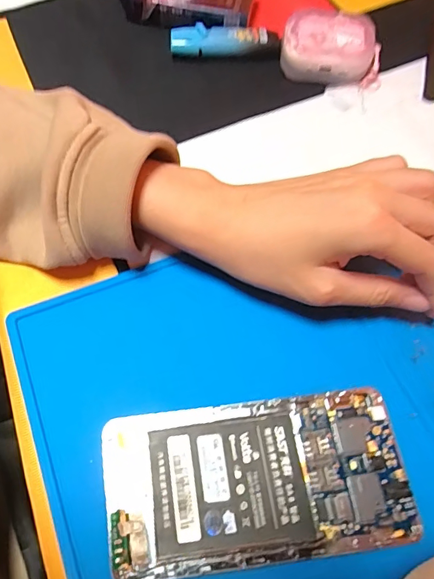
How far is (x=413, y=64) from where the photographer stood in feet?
1.151

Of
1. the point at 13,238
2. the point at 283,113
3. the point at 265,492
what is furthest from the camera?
the point at 283,113

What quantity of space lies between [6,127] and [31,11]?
0.714 ft

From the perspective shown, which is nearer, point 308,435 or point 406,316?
point 308,435

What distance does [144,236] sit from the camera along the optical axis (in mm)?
254

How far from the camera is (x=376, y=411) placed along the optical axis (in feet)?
0.744

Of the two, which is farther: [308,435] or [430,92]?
[430,92]

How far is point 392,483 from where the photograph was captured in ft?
0.698

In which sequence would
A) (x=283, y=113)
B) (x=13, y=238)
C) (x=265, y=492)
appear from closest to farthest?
(x=265, y=492), (x=13, y=238), (x=283, y=113)

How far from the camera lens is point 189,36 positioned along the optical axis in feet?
1.103

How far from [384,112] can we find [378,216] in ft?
0.556

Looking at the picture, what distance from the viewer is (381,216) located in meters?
0.202

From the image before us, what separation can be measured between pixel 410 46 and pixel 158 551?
0.383m

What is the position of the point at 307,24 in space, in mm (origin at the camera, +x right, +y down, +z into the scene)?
(64, -192, 326)

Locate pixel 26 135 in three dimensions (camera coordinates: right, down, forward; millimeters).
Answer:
(-103, -83, 228)

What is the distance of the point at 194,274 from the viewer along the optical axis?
0.853 ft

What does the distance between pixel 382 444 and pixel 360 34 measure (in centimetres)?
28.1

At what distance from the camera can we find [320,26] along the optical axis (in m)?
0.327

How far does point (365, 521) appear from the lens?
20.5 centimetres

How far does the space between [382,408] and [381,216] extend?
0.097m

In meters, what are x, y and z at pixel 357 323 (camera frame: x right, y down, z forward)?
(0.078, 0.019, 0.254)

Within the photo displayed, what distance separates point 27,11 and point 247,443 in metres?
0.398

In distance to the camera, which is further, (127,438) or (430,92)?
(430,92)
